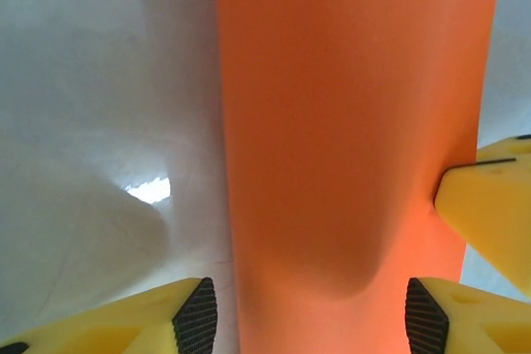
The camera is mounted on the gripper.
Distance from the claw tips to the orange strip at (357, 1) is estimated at 0.065 m.
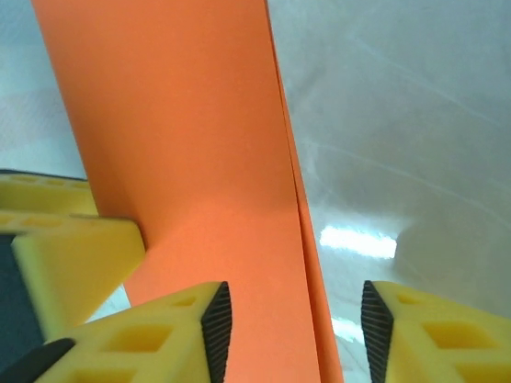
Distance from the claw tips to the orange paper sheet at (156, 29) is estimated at 0.088 m.
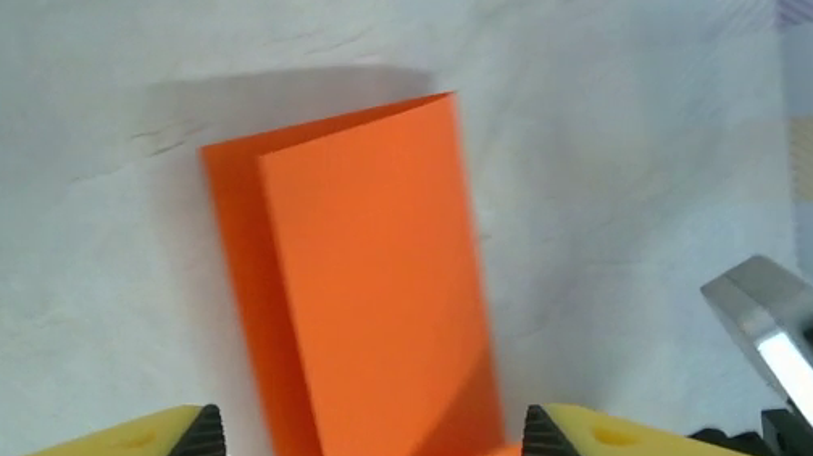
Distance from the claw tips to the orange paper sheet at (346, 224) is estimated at 0.070 m.
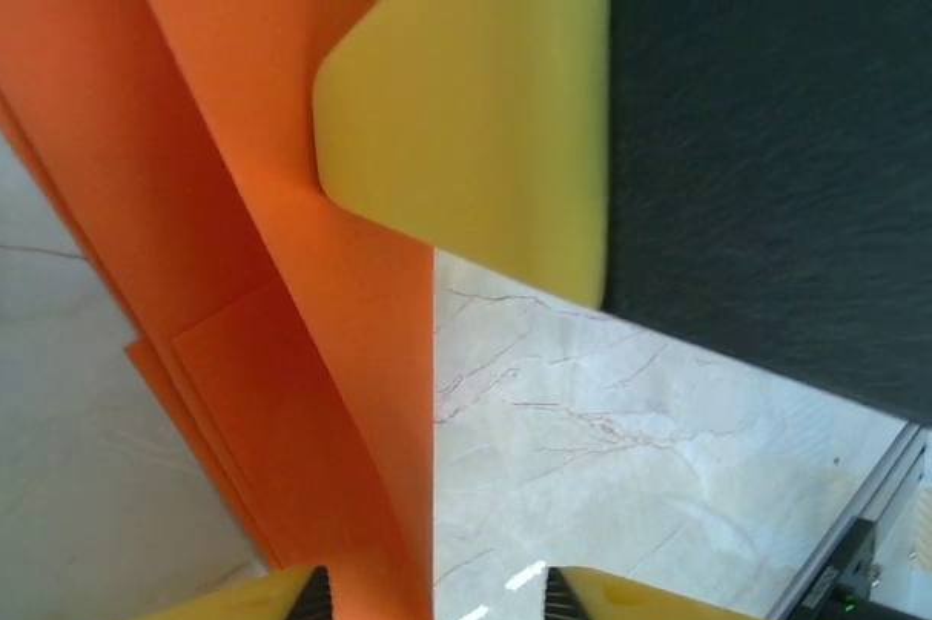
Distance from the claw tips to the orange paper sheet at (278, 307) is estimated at 0.051 m.
